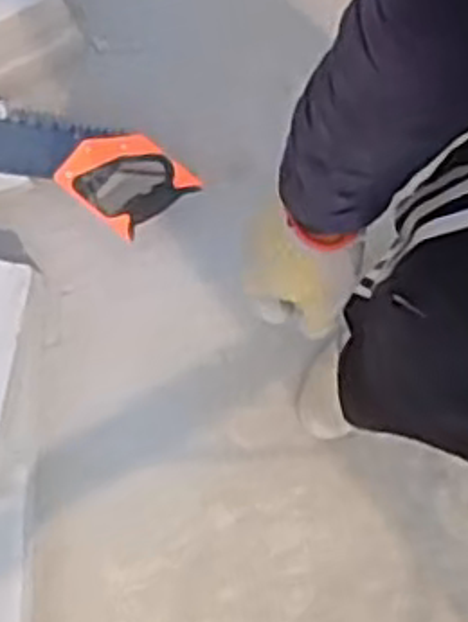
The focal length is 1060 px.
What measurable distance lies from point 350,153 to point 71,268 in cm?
79.3

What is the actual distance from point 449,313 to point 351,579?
31.23 inches

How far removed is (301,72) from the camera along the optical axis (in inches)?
53.95

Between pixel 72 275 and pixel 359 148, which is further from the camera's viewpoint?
pixel 72 275

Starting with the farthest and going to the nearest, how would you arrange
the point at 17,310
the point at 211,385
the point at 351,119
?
the point at 211,385 → the point at 17,310 → the point at 351,119

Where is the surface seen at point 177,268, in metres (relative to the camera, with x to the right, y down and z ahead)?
(-0.069, -0.052, 1.286)

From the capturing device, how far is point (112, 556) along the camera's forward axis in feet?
4.215

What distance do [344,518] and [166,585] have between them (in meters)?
0.224

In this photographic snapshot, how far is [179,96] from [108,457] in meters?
0.460

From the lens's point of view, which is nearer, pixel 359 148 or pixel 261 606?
pixel 359 148

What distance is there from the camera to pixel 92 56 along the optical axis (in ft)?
4.348

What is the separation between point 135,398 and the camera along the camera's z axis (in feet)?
4.256

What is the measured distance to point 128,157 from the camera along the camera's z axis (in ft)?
4.122

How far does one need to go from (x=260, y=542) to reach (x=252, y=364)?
20.8 cm

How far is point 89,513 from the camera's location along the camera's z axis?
1.288m

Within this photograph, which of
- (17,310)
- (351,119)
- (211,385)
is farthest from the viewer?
(211,385)

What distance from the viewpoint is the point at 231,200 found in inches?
49.95

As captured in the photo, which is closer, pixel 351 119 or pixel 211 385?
pixel 351 119

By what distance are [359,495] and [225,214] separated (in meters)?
0.367

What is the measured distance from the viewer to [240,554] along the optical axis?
1.283m

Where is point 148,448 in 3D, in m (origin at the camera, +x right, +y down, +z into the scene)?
(-0.104, 0.165, 1.299)

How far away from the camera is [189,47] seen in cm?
135.3

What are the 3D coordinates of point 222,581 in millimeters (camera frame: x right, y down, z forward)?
(-15, 316, 1278)
